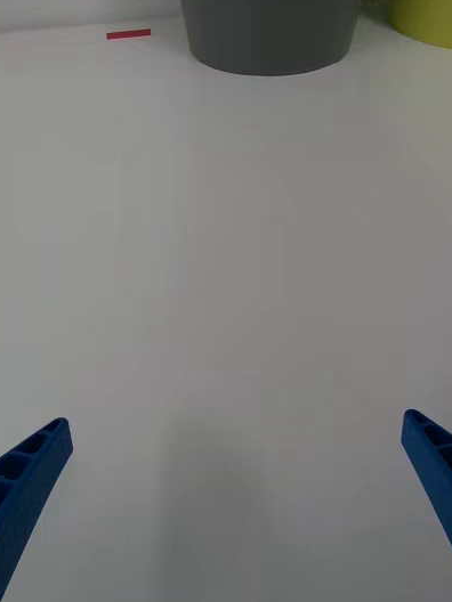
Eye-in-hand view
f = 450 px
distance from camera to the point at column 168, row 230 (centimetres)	25.3
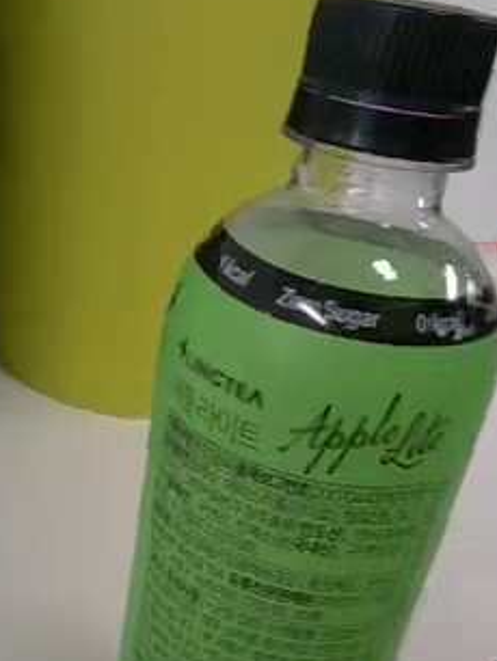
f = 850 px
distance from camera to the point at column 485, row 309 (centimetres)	14.7
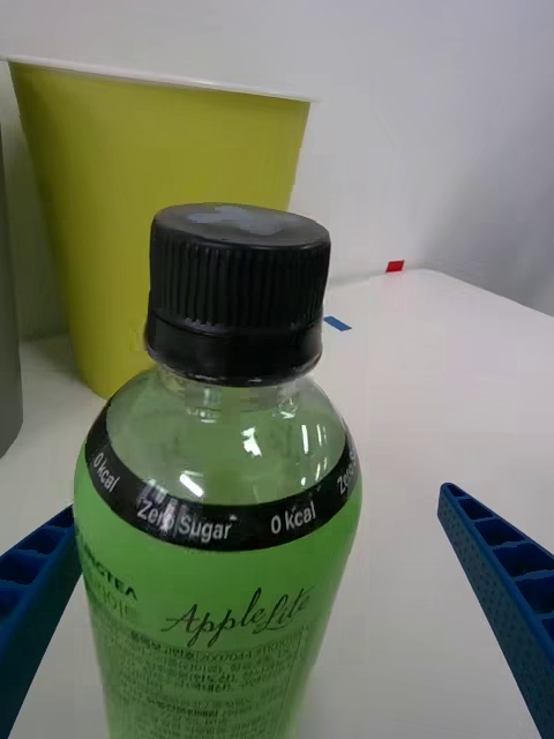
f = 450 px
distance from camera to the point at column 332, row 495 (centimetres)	9.3
